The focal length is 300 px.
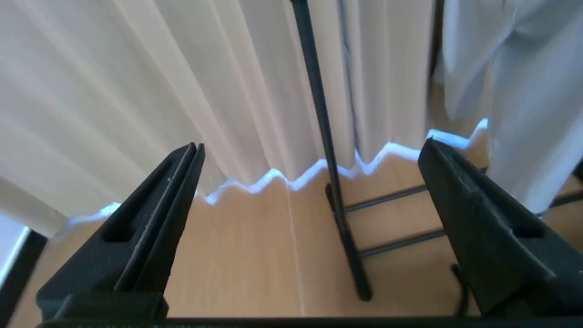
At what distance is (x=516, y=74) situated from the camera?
0.471m

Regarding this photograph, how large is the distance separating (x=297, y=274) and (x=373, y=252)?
237 mm

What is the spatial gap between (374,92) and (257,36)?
0.368 m

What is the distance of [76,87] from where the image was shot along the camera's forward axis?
2.424 ft

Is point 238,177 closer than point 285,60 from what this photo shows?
No

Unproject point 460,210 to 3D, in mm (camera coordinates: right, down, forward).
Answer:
(75, 21, 128)

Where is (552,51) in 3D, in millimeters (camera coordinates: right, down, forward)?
(367, -153, 412)

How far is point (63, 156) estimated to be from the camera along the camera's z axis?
0.924 m

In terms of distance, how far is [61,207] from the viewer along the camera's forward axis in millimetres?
1146

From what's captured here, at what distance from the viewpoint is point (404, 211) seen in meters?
0.927

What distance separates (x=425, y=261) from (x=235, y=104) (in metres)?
0.695

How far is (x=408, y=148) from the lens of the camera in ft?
3.403

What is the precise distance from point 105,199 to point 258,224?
59.6 centimetres

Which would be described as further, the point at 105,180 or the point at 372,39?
the point at 105,180

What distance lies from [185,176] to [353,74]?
27.69 inches

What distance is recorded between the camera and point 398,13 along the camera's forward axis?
69.7 centimetres

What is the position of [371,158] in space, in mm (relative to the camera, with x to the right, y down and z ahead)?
(286, -10, 1031)

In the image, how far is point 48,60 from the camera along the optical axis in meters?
0.683

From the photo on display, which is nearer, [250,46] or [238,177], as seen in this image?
[250,46]

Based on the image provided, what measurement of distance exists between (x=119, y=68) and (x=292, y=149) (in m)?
0.521

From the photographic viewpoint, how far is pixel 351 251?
2.866 ft
